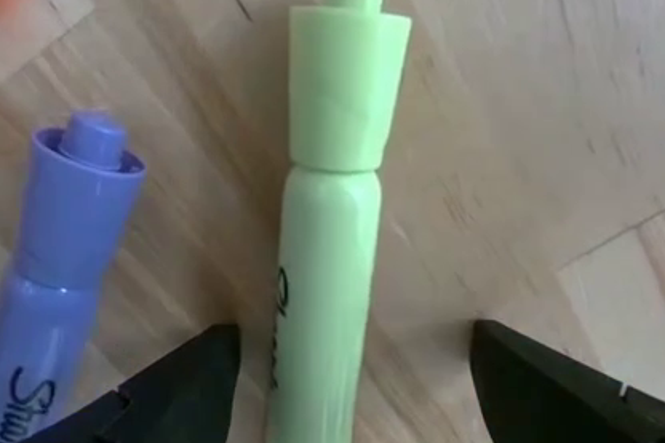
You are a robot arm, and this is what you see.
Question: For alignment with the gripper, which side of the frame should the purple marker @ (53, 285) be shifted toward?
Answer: right

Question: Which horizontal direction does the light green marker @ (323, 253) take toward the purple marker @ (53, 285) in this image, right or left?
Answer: left

